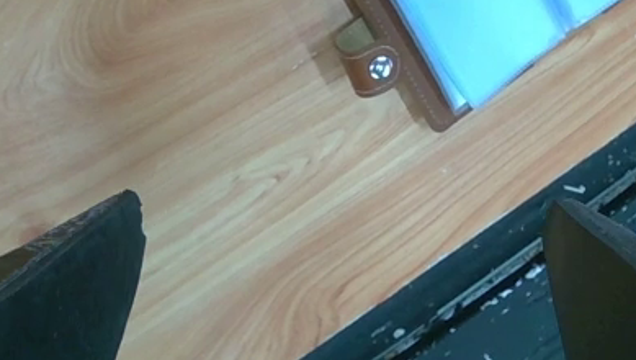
Prompt: For this image, determine the depth of the spot at pixel (x=610, y=66). (Unit: mm) Number only.
Response: 337

Prompt: Judging from the image, how far is the spot at pixel (x=62, y=231) from the spot at pixel (x=53, y=331)? (Unit: mm) Number only.
Response: 20

Prompt: Give me the range from the camera to the spot at pixel (x=53, y=331). (Unit: mm) Number only.
Response: 108

Prompt: Which of the two, the spot at pixel (x=62, y=231) or the spot at pixel (x=147, y=203), is further from the camera?
Response: spot at pixel (x=147, y=203)

Prompt: What's the range from the camera to the spot at pixel (x=496, y=148)? (Unit: mm) Number only.
Response: 334

